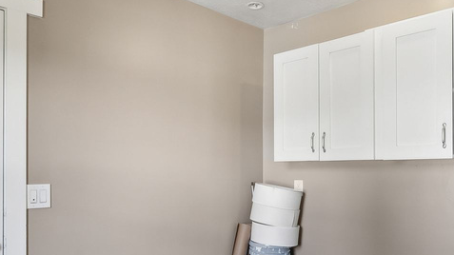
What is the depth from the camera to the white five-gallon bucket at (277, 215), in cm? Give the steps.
Opposite edges: (250, 211), (298, 219)
Actual span across the view ≈ 35.8 cm
Span in the image = √((298 - 250)² + (219 - 211)²) = 49 px
Focal length ≈ 420 px
Distance = focal length · actual span / span in the image = 420 · 35.8 / 49 = 306.9 cm
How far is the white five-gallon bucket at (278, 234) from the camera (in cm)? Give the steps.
Opposite edges: (250, 233), (299, 237)
Actual span across the view ≈ 35.6 cm
Span in the image = √((299 - 250)² + (237 - 233)²) = 49 px
Distance = focal length · actual span / span in the image = 420 · 35.6 / 49 = 305.1 cm
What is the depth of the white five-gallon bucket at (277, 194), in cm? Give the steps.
Opposite edges: (251, 192), (301, 200)
Actual span across the view ≈ 37.0 cm
Span in the image = √((301 - 251)² + (200 - 192)²) = 51 px
Distance = focal length · actual span / span in the image = 420 · 37.0 / 51 = 304.7 cm
